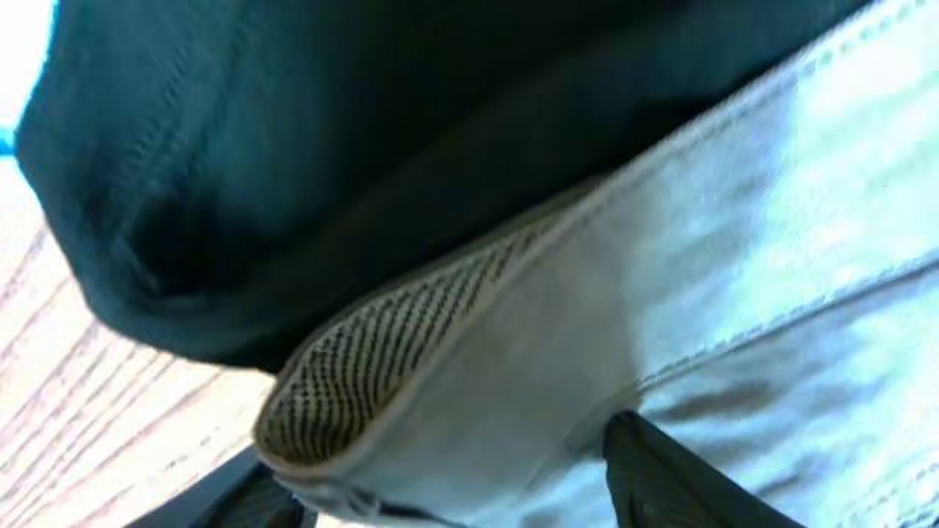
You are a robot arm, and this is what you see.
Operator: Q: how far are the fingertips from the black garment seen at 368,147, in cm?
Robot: ~5.9cm
